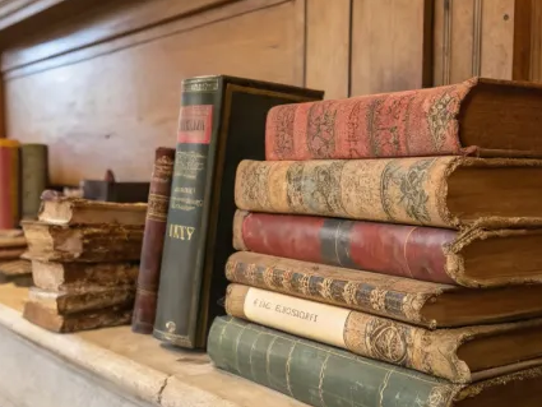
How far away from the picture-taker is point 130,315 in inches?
36.0

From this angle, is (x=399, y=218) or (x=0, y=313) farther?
(x=0, y=313)

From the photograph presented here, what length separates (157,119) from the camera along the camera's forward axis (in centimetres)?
134

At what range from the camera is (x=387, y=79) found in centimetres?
87

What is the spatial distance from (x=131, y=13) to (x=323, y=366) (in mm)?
984

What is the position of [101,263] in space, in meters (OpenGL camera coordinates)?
(-0.21, -0.08, -0.89)

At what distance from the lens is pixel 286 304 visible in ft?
2.06

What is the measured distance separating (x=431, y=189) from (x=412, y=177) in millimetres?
20

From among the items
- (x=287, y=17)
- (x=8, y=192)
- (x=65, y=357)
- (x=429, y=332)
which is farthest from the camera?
(x=8, y=192)

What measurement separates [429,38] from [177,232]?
35 centimetres

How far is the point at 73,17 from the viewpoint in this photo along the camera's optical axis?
1560 millimetres

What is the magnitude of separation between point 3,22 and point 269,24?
0.75m

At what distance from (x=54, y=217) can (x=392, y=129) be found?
19.2 inches

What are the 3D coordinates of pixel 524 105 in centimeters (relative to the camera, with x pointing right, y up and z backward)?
(18, 7, -56)

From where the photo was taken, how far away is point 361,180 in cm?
57

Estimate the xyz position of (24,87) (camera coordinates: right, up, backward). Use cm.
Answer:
(-63, 30, -182)

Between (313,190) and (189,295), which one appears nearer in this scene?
(313,190)

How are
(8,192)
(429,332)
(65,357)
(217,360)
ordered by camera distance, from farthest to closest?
1. (8,192)
2. (65,357)
3. (217,360)
4. (429,332)

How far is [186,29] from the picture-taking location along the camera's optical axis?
4.13 feet

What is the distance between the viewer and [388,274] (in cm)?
56

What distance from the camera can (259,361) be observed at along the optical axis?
641 millimetres

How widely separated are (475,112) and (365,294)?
0.15 meters

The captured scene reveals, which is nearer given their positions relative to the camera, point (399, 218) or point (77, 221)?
point (399, 218)
